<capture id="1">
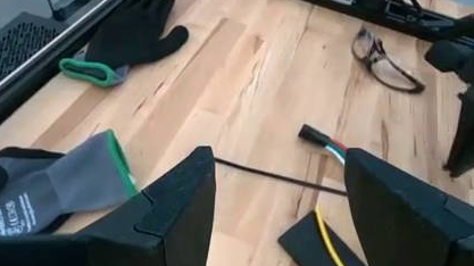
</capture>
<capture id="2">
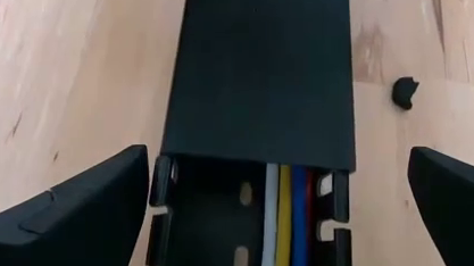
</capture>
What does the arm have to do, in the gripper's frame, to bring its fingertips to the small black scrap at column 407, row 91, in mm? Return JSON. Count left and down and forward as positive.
{"left_mm": -57, "down_mm": -6, "forward_mm": 54}
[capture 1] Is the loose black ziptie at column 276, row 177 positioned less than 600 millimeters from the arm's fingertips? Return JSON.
{"estimate": true}
